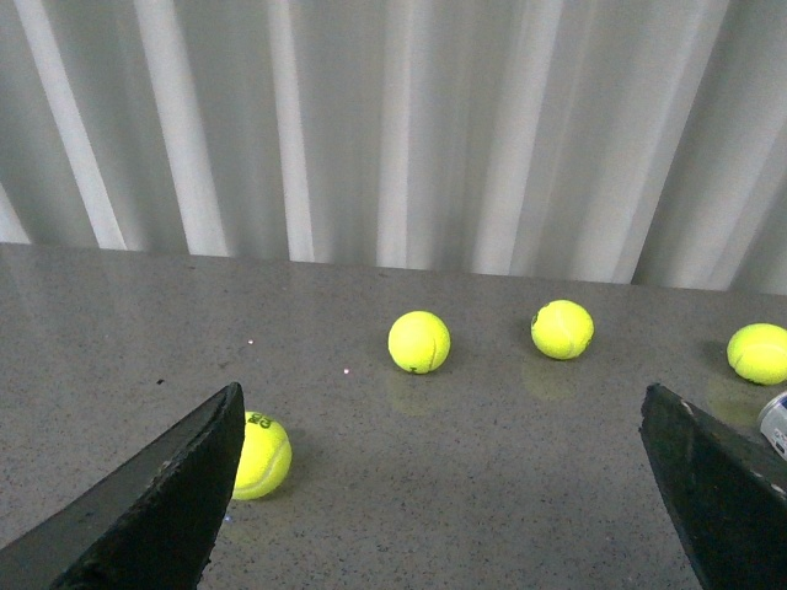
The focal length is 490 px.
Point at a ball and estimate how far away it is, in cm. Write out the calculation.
Position in the image: (758, 344)
Endpoints: (756, 323), (756, 382)
Size in the image = 382 − 323 = 59 px
Real size ≈ 6.6 cm
Depth = focal length × real size / size in the image = 490 × 6.6 / 59 = 54.8 cm
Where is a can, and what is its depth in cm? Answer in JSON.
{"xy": [771, 418], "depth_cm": 45.4}
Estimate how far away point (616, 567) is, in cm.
35.8
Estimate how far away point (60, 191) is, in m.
0.730
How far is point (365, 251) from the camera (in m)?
0.750
